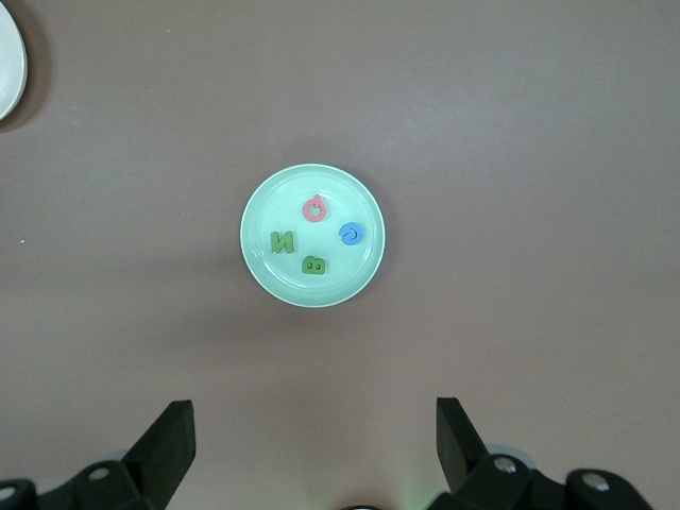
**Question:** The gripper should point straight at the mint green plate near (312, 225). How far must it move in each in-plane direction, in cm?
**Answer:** Left: 2.7 cm; up: 5.5 cm.

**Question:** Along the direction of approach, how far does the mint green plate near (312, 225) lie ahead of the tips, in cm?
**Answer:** 42.5 cm.

